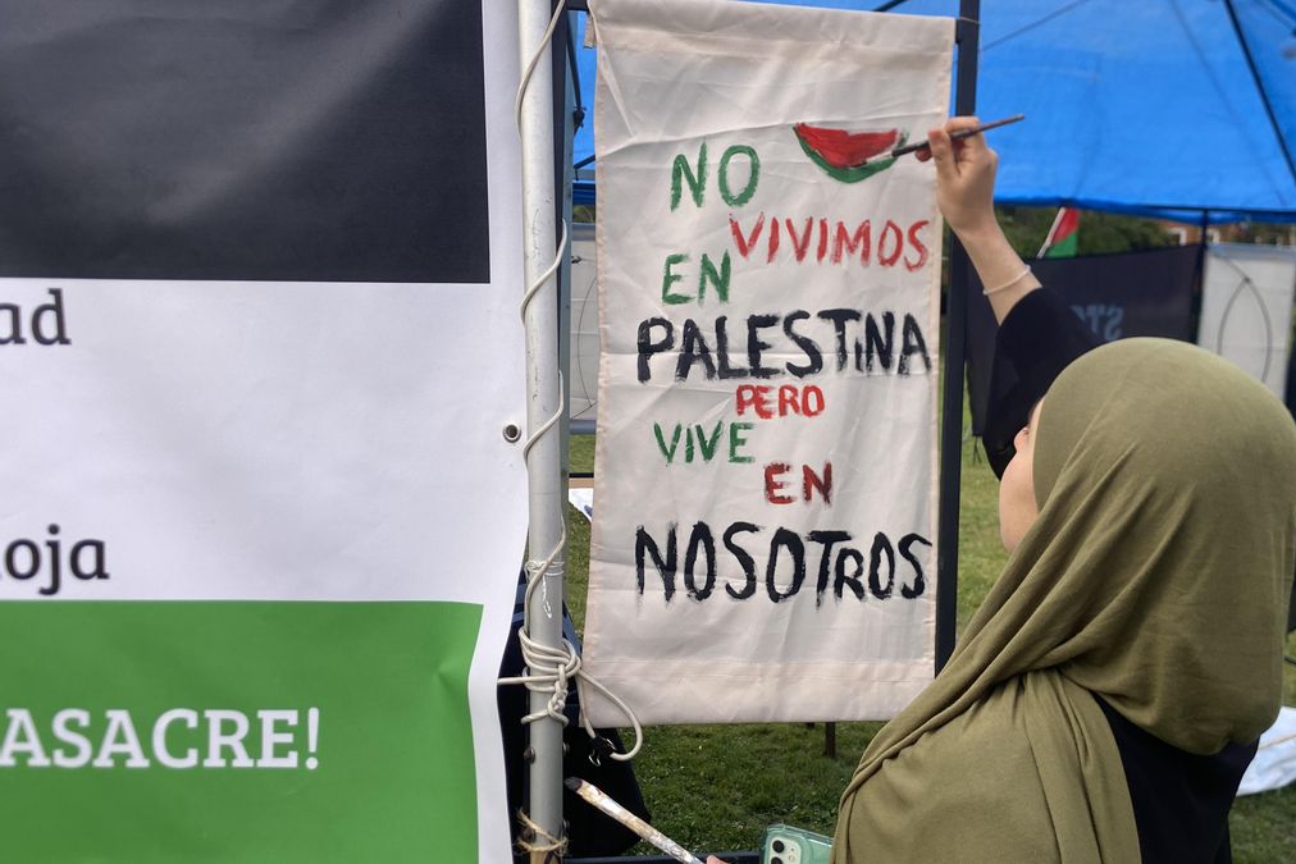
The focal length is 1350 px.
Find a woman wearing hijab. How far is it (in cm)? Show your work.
Location: (1099, 611)
Opposite edges: (1050, 856), (1148, 341)
Span in pixels = √((1148 - 1050)² + (856 - 341)²) = 524 px
True span ≈ 55.6 cm
Distance from the camera = focal length · true span / span in pixels = 1350 · 55.6 / 524 = 143.2 cm
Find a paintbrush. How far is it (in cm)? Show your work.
Location: (958, 136)
Opposite edges: (889, 154), (1023, 115)
Span in pixels = √((1023 - 889)² + (154 - 115)²) = 140 px
True span ≈ 20.4 cm
Distance from the camera = focal length · true span / span in pixels = 1350 · 20.4 / 140 = 196.7 cm
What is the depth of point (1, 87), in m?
1.73
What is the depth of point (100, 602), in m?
1.77
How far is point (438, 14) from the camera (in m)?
1.78
